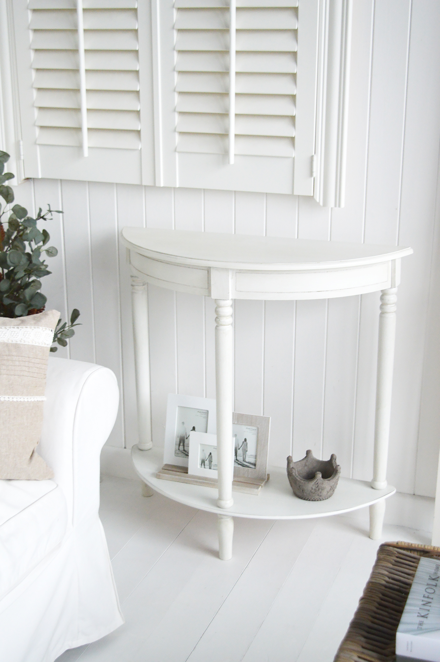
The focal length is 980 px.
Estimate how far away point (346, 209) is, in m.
2.66
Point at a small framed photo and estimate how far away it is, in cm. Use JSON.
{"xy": [185, 424], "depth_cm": 279.0}
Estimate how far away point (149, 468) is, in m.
2.83
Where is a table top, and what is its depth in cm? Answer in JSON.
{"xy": [254, 251], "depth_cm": 250.9}
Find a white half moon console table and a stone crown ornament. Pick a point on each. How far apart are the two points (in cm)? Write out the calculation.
White half moon console table: pixel (259, 280), depth ≈ 239.3 cm
Stone crown ornament: pixel (313, 477), depth ≈ 273.9 cm
Difference across the image ≈ 55.5 cm
Depth difference = 273.9 − 239.3 = 34.6 cm
Straight-line distance = √(difference across the image² + depth difference²) = √(55.5² + 34.6²) = 65.4 cm
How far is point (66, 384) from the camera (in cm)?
231.5
